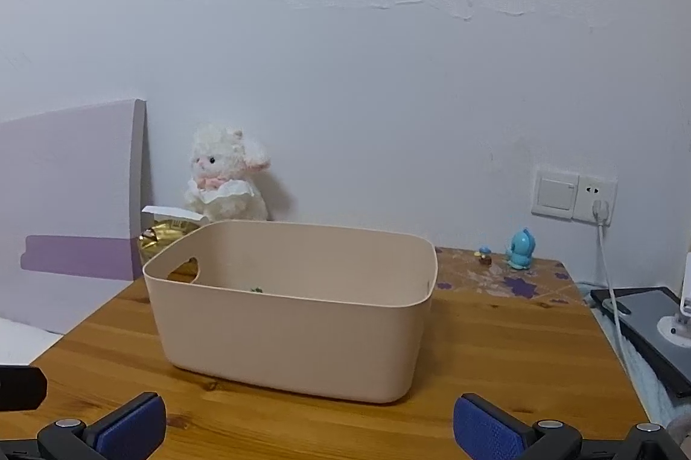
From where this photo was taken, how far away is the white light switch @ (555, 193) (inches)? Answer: 29.9
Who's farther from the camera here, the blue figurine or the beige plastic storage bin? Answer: blue figurine
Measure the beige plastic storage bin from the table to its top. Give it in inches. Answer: 4.8
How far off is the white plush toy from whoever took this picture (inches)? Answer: 30.7
